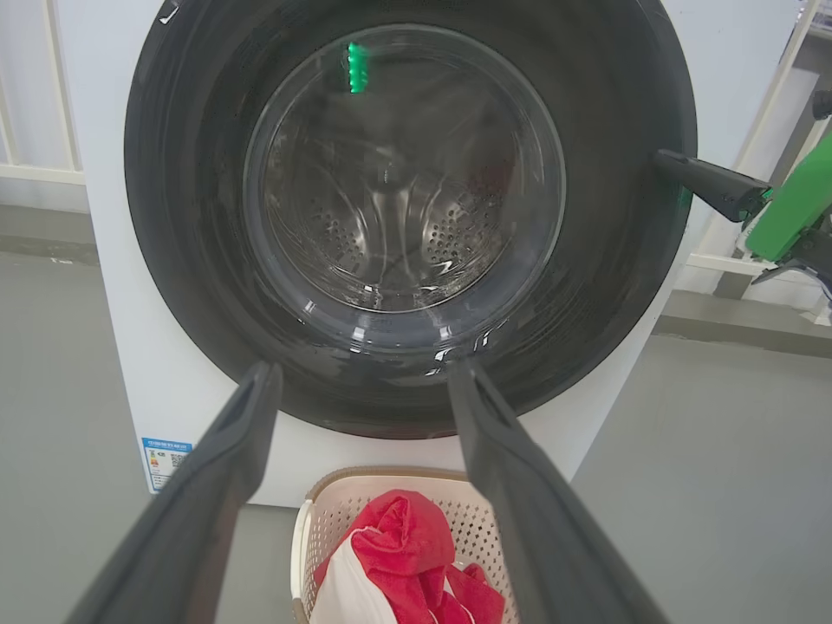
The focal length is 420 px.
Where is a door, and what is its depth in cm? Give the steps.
Location: (190, 216)
Edge pixels: (132, 219), (685, 219)
Apparent span = 685 - 132 = 553 px
Actual span ≈ 48.2 cm
Depth = focal length × actual span / apparent span = 420 × 48.2 / 553 = 36.6 cm
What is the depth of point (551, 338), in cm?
42.0
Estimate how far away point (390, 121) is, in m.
0.389
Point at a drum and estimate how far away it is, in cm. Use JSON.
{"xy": [398, 225], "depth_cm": 45.5}
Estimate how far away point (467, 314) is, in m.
0.480
